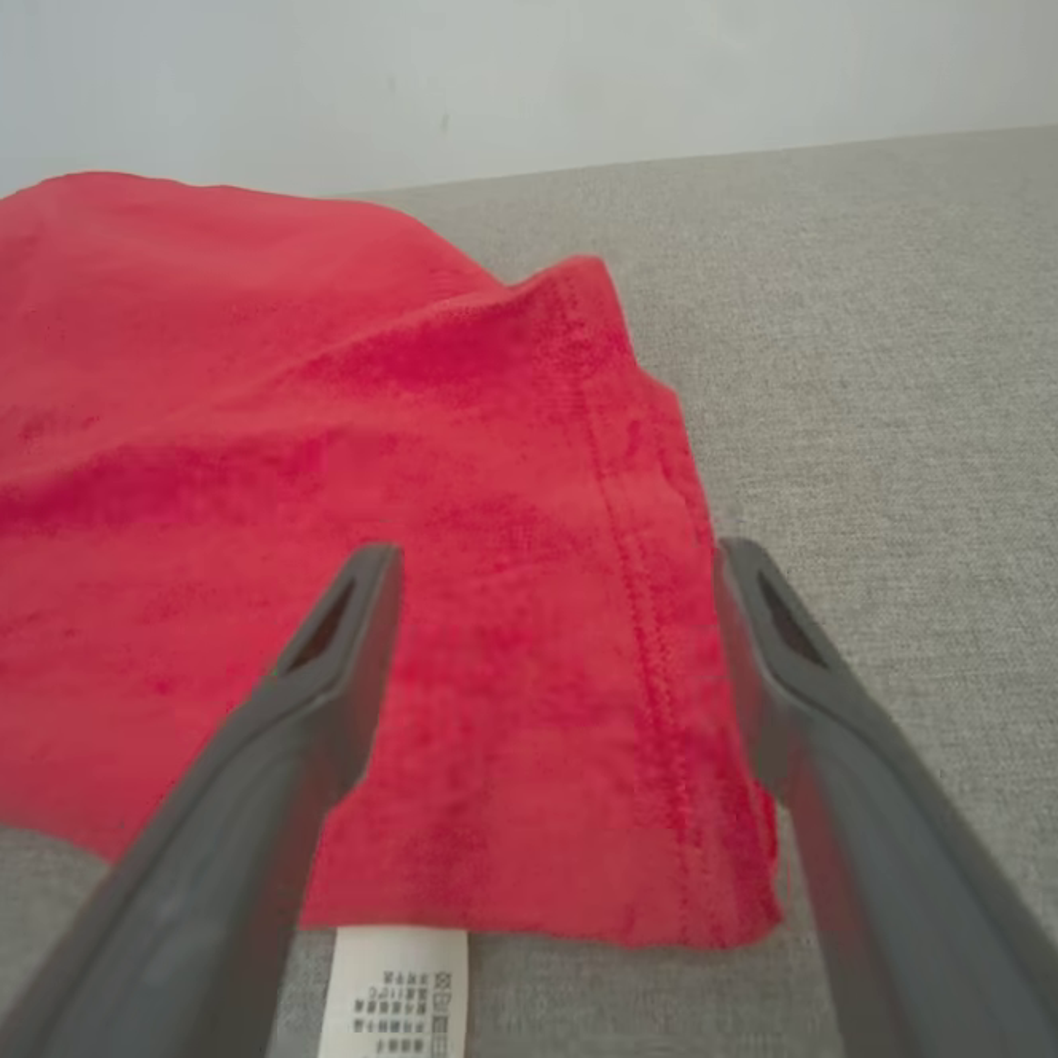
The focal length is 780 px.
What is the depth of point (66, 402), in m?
0.251
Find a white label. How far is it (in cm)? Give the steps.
Pixel: (395, 993)
Edges: (325, 991), (469, 991)
Apparent size = 469 − 325 = 144 px
True size ≈ 2.5 cm
Distance = focal length × true size / apparent size = 780 × 2.5 / 144 = 13.5 cm
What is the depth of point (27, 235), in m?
0.293
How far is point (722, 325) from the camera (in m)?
0.258
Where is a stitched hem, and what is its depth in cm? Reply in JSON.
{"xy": [649, 626], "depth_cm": 17.0}
